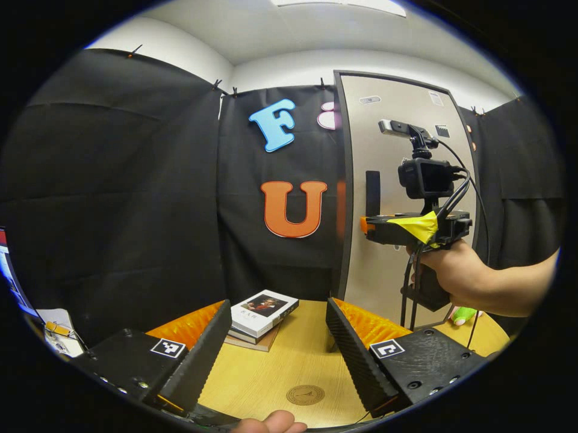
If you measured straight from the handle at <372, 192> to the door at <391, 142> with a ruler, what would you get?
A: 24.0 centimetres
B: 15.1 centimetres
B
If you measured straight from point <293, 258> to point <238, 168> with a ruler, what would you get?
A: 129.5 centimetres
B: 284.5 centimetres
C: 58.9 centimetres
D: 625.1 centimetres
C
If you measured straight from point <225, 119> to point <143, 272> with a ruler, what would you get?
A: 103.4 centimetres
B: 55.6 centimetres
A
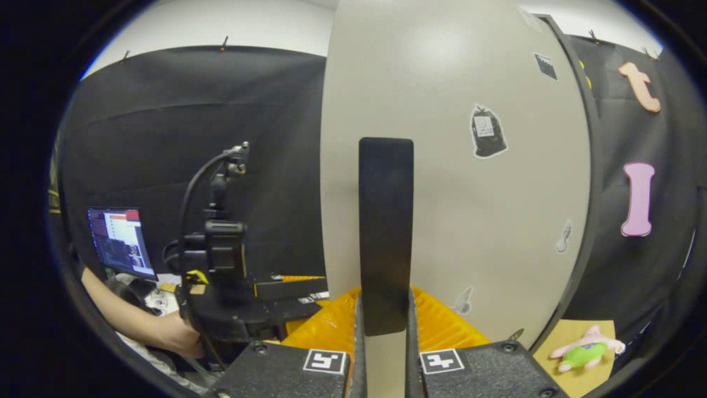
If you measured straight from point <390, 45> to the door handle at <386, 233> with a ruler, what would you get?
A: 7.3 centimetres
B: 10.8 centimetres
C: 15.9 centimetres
C
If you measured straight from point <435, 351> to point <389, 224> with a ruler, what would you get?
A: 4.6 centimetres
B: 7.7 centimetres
B
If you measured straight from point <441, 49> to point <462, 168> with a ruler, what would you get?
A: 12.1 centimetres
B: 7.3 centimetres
A
